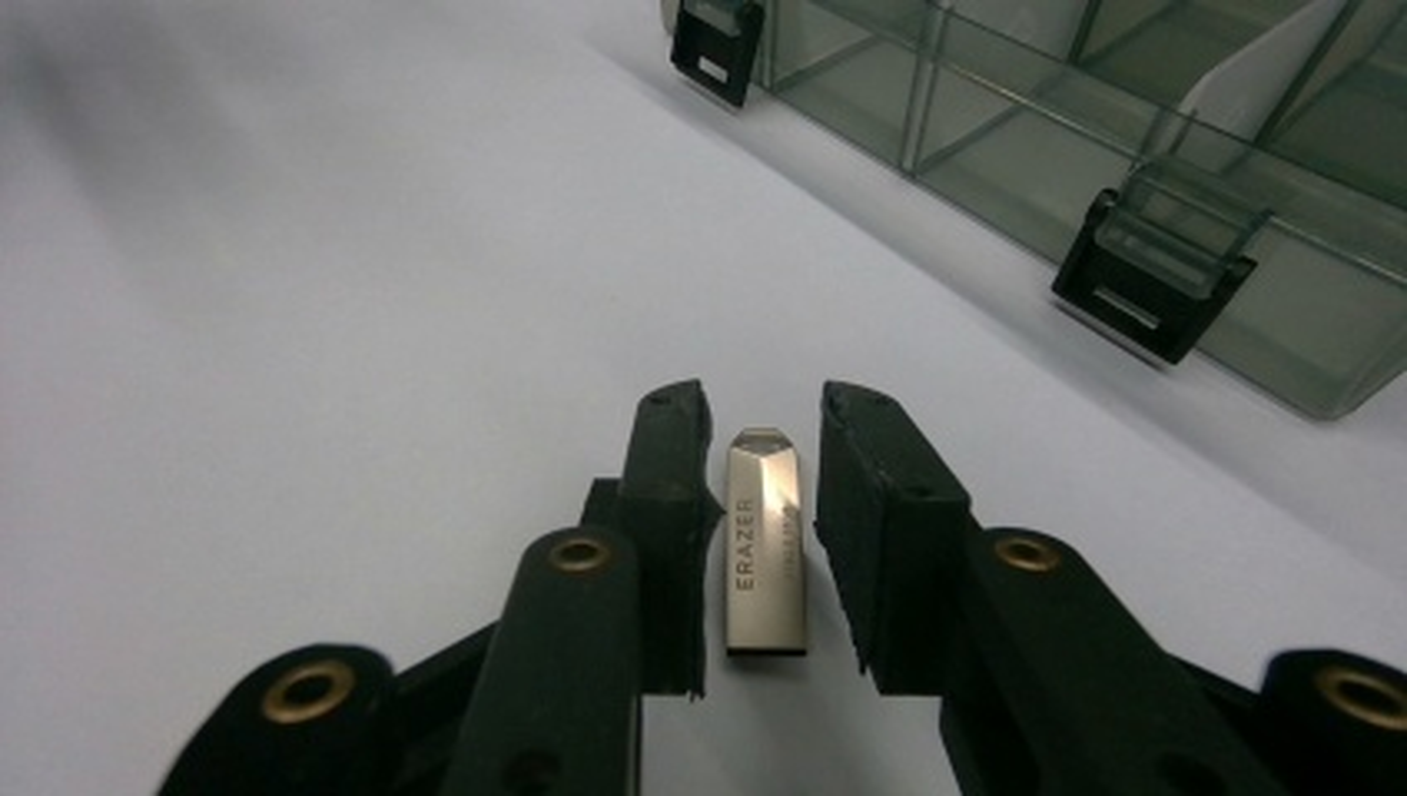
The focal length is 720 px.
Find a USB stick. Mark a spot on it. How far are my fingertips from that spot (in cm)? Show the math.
Where the fingertips would meet: pixel (759, 452), depth: about 11.2 cm
USB stick: pixel (764, 538), depth: about 10.8 cm
Forward = object depth - fingertip depth = 10.8 - 11.2 = -0.4 cm
Right of the fingertips: about 0.1 cm
Down from the fingertips: about 1.3 cm
Total distance = sqrt(forward^2 + right^2 + down^2) = sqrt((-0.4)^2 + 0.1^2 + 1.3^2) = 1.4 cm
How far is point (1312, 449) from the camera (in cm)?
12.6
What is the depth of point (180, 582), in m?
0.118
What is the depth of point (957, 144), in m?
0.153
